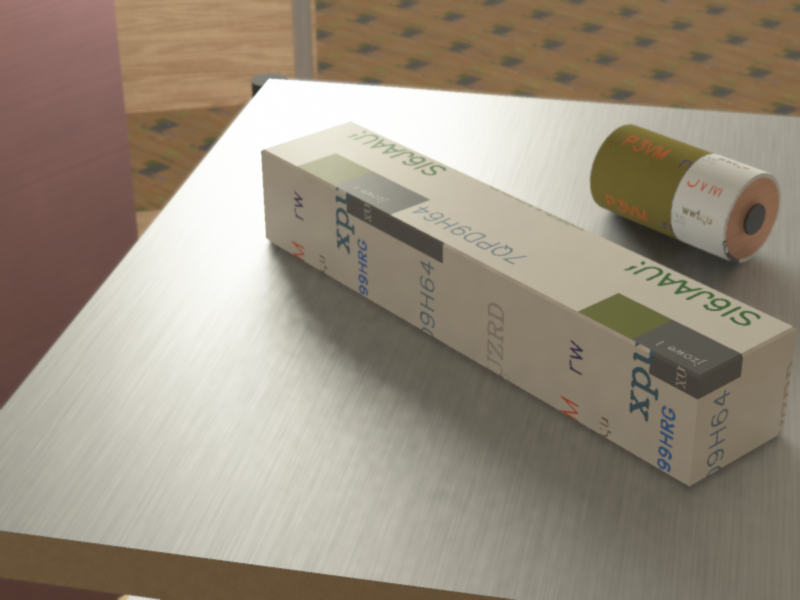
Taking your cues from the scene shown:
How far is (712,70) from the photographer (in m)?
4.143

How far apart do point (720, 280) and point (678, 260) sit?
1.9 centimetres

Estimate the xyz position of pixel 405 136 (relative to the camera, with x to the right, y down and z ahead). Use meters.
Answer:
(0.002, -0.068, 0.645)

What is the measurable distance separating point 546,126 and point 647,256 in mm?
123

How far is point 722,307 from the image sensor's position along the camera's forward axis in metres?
0.441

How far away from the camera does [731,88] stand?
4.027 meters

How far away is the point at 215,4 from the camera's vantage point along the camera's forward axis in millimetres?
2205

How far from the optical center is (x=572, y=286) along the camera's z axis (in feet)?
1.487

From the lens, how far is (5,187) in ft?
3.900

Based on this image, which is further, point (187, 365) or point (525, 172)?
point (525, 172)

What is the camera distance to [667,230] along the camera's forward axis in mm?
549

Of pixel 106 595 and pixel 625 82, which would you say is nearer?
pixel 106 595

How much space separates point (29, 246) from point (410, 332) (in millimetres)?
783

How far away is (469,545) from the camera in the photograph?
1.330ft

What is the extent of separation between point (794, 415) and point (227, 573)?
6.88 inches

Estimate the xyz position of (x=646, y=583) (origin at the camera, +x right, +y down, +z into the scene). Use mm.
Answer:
(62, 72, 391)

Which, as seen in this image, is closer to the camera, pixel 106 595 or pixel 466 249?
pixel 466 249
